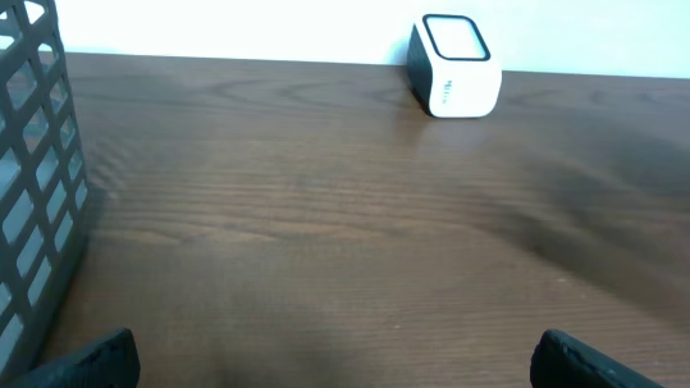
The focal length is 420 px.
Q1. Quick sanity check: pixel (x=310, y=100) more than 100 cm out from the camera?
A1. No.

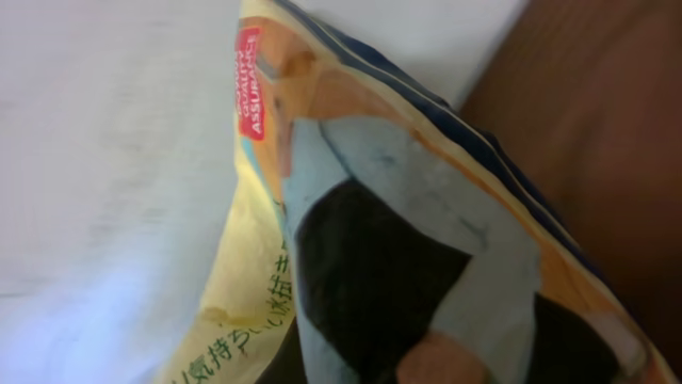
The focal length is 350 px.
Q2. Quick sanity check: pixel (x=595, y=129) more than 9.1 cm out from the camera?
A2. Yes.

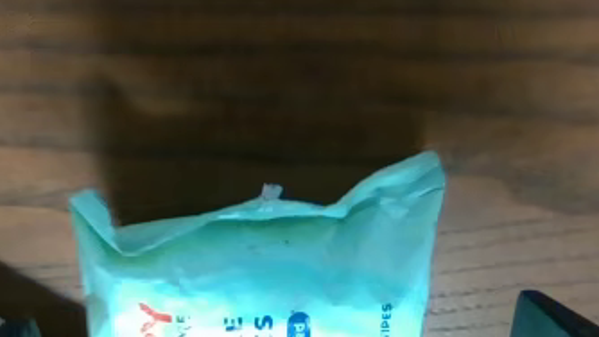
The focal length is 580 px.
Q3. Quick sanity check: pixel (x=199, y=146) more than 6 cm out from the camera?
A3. Yes.

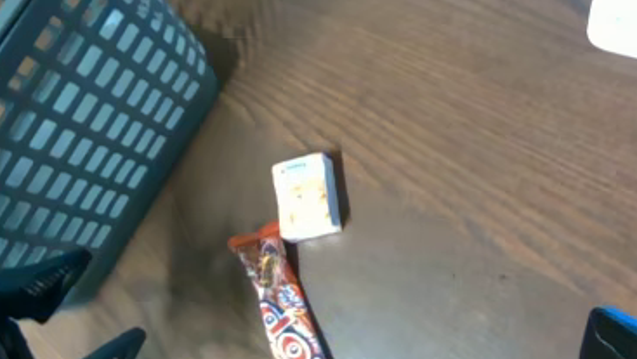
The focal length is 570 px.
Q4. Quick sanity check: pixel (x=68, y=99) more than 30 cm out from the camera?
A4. Yes.

